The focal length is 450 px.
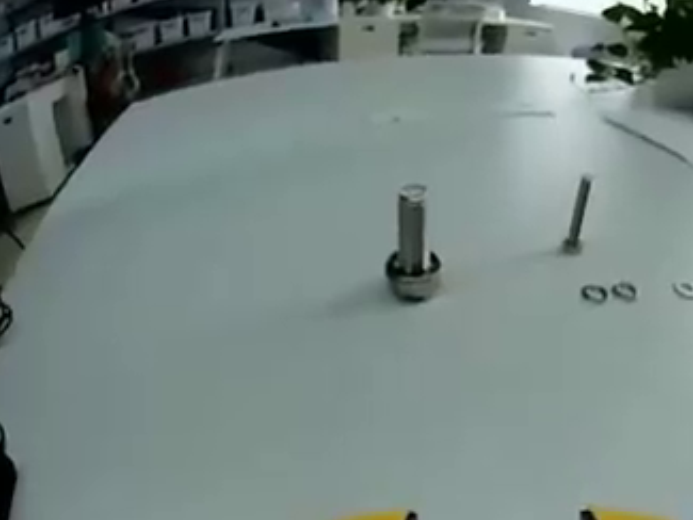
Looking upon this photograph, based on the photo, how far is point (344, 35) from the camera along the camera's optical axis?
2685 millimetres

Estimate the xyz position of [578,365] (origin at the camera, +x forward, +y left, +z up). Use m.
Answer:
(0.219, -0.126, -0.058)

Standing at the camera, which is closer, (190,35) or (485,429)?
(485,429)

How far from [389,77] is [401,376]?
0.761 meters

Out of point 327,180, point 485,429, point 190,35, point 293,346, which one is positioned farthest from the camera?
point 190,35

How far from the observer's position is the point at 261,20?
14.470 feet

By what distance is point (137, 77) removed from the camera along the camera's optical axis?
4.366m

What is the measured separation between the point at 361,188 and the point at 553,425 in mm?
288

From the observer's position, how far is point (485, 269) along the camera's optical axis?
301 millimetres

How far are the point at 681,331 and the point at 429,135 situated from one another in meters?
0.389

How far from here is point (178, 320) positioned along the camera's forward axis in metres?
0.292

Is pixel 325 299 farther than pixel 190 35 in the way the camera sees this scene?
No

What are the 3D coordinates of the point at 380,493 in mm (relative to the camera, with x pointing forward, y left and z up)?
(177, -10, -99)

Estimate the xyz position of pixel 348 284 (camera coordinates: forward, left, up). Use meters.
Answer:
(0.302, -0.001, -0.016)

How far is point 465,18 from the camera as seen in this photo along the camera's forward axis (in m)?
2.719

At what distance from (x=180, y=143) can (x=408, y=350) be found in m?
0.523

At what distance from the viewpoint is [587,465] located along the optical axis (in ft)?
0.552

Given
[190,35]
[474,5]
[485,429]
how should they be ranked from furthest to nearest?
[190,35], [474,5], [485,429]

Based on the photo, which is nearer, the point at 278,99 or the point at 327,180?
the point at 327,180

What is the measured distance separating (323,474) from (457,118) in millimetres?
532

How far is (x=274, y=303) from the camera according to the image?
294 millimetres

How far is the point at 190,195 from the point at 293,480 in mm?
346

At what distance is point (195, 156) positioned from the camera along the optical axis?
56.2 cm
